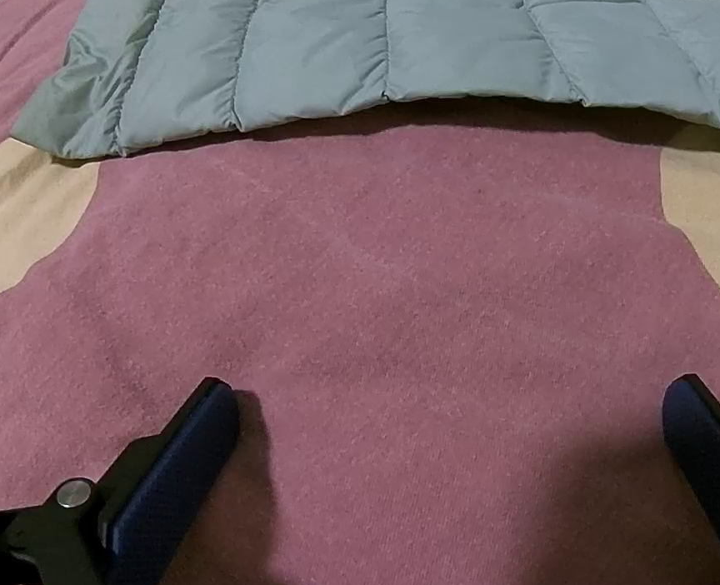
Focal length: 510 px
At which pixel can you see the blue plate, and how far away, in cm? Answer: I'd need a view that shows the blue plate, and this one doesn't.
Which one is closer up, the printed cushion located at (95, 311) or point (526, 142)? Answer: This photo doesn't show any printed cushion.
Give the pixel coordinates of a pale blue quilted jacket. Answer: (436, 28)
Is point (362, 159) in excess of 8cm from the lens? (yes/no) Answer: yes
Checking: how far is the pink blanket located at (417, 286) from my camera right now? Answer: 12.6cm, roughly.
